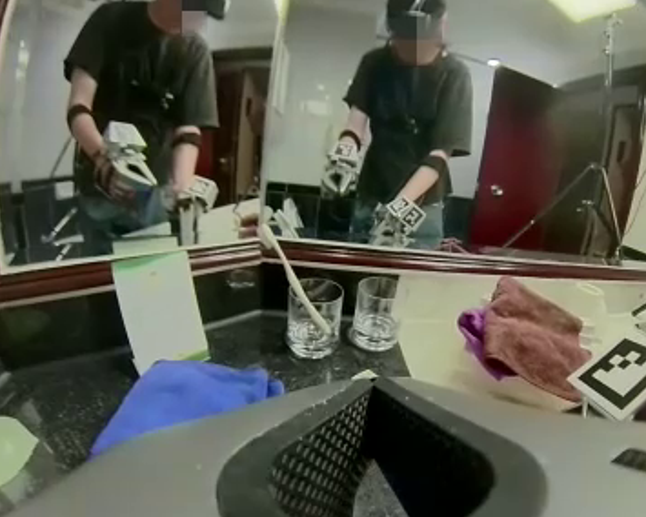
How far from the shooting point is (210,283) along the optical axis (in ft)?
1.338

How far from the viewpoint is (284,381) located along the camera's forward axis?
33.9cm

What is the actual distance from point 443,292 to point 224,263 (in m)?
0.371

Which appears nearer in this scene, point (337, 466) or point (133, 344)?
point (337, 466)

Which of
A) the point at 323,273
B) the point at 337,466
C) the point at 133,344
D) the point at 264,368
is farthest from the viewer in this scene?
the point at 323,273

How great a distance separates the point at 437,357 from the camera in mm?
387

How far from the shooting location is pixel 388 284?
44.0 cm

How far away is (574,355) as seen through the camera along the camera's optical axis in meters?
0.256

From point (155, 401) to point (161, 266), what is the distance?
0.503 feet

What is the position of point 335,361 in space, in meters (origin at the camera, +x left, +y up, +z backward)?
(-0.016, -0.147, -0.381)

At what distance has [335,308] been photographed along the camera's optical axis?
376 millimetres

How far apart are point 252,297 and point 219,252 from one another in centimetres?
10.2

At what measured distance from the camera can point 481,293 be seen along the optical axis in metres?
0.460

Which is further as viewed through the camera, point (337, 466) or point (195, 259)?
point (195, 259)

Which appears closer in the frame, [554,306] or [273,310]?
[554,306]

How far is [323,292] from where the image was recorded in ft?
1.342

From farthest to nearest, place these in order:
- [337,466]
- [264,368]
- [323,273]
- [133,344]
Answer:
[323,273] → [264,368] → [133,344] → [337,466]

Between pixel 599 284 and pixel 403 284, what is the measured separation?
500mm

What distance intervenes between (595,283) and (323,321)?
623mm

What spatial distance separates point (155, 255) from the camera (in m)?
0.318

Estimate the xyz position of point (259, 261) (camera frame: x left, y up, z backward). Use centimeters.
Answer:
(10.4, -0.5, -44.9)

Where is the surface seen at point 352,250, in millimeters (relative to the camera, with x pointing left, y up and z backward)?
(-47, 13, -444)

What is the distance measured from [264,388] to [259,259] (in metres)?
0.222
